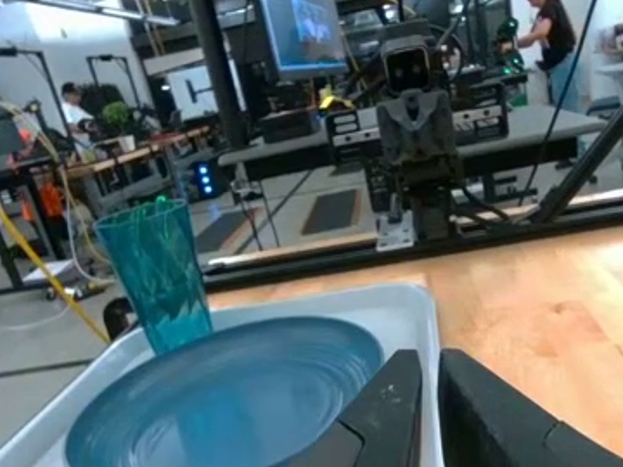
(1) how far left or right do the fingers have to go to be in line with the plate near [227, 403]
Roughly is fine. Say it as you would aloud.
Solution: Fourteen centimetres to the left.
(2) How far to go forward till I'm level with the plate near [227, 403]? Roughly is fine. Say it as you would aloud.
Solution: Thirty-two centimetres.
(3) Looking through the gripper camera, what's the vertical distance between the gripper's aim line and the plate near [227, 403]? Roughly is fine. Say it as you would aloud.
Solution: Twenty centimetres down.
